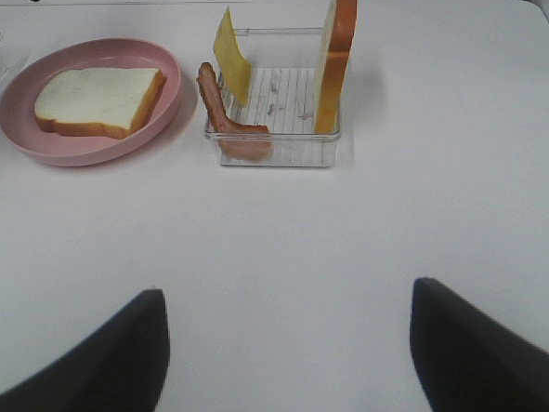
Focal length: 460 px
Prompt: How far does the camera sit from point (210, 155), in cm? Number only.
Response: 49.4

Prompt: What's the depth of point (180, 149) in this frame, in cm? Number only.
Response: 50.3

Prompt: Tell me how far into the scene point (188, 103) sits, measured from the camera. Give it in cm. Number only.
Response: 55.1

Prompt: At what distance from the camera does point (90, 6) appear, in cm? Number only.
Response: 70.4

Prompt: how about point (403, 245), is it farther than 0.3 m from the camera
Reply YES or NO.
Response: YES

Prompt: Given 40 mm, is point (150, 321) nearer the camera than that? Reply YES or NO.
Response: NO

